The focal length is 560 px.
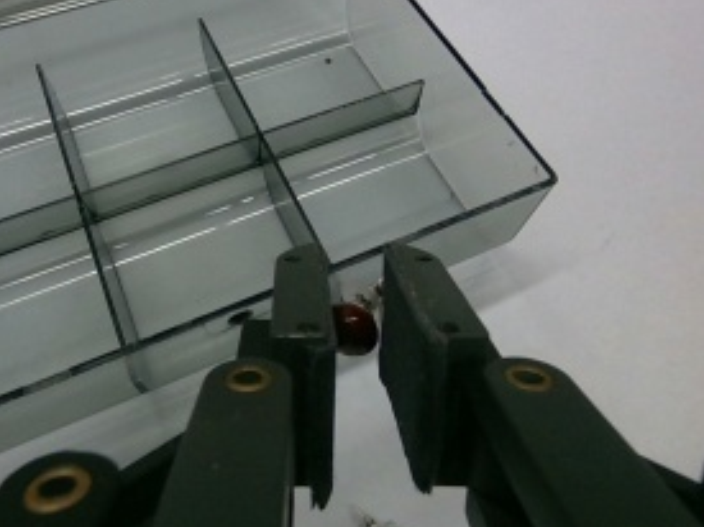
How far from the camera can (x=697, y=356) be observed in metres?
0.181

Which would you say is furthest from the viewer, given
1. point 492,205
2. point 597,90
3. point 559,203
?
point 597,90

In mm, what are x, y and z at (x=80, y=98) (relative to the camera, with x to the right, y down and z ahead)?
(-102, -62, 198)

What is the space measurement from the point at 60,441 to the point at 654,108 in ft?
0.805

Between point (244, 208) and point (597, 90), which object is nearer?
point (244, 208)

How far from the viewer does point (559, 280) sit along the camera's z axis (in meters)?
0.189

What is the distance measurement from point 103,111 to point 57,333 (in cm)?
8.9

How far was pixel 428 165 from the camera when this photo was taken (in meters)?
0.204

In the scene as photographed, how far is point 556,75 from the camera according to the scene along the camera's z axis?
0.234 metres

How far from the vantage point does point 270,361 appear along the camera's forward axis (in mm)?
73

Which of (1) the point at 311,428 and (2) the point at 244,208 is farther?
(2) the point at 244,208

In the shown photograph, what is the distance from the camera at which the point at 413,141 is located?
8.13 inches

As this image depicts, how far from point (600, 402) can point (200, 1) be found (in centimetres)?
18.7

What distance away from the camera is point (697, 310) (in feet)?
0.619

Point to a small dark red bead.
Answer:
(354, 326)

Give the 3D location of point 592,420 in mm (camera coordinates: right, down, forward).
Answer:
(27, 18, 66)

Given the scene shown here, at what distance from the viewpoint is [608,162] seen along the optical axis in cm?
21.5
